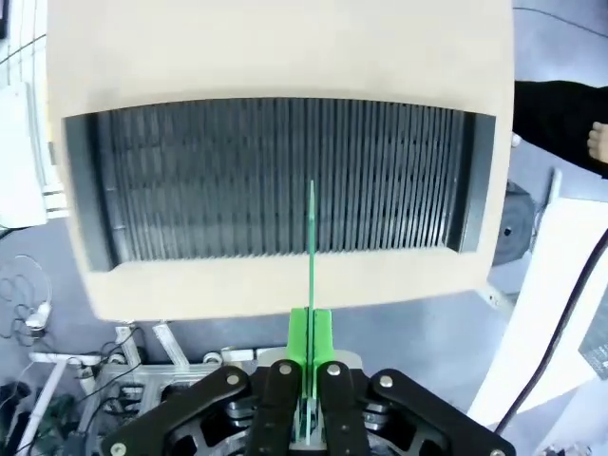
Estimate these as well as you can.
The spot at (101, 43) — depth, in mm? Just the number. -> 286
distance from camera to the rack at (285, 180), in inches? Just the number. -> 14.2
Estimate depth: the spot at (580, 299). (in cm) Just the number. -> 58.7
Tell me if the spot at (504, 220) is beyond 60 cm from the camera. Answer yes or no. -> yes
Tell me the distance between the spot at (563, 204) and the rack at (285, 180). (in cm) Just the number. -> 49.1
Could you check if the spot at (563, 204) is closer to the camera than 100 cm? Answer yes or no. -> yes
